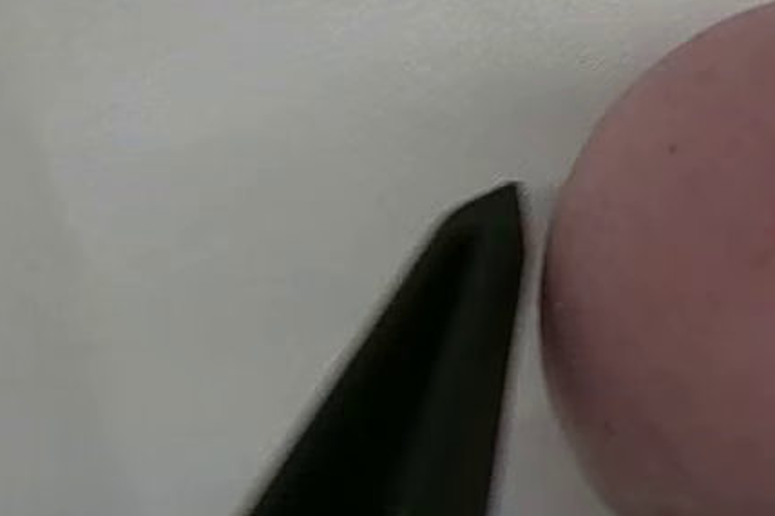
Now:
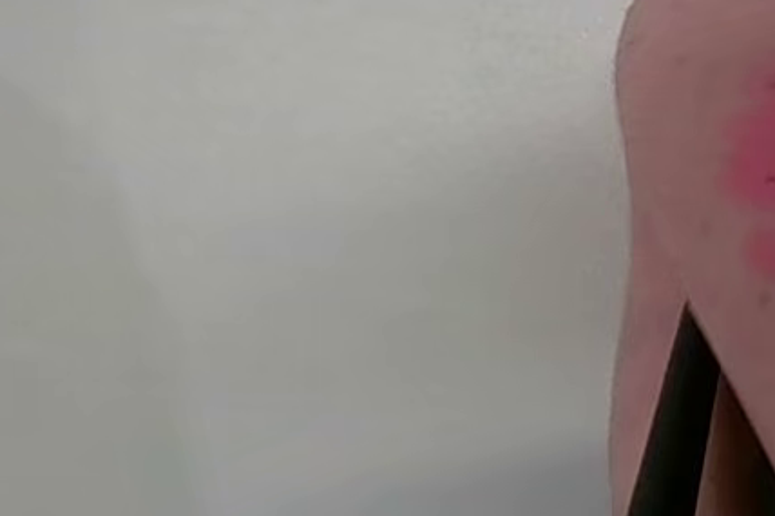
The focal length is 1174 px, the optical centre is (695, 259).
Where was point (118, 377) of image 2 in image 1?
[0, 338]
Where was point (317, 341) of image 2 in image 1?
[231, 305]
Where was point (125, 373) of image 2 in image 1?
[9, 334]
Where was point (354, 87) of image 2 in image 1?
[280, 19]
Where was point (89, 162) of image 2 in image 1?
out of view
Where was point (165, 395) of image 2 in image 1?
[55, 360]
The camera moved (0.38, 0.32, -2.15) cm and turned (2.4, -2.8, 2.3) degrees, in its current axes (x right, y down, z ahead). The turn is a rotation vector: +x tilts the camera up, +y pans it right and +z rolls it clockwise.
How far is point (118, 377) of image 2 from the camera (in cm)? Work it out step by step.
Same point in image 1: (0, 338)
Lens distortion: small
Without the rotation = (0, 338) rotated by (-2.4, 2.8, -2.3) degrees = (77, 411)
Parallax in x = 77 − 118 = -41 px
Pixels from centre = 77 − 695 = -618 px
Depth = (focal length × move right − pixels from centre × move ahead) / parallax = (1174 × 0.38 − (-618) × (-2.15)) / (-41) = (446.12 − 1328.7) / (-41) = -882.58 / (-41) = 21.5 cm
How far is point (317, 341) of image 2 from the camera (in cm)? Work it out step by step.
Same point in image 1: (231, 305)
Lens distortion: small
Without the rotation = (231, 305) rotated by (-2.4, 2.8, -2.3) degrees = (298, 370)
Parallax in y = 370 − 341 = 29 px
Pixels from centre = 370 − 259 = 111 px
Depth = (focal length × move down − pixels from centre × move ahead) / parallax = (1174 × 0.32 − 111 × (-2.15)) / 29 = (375.68 − (-238.65)) / 29 = 614.33 / 29 = 21.2 cm
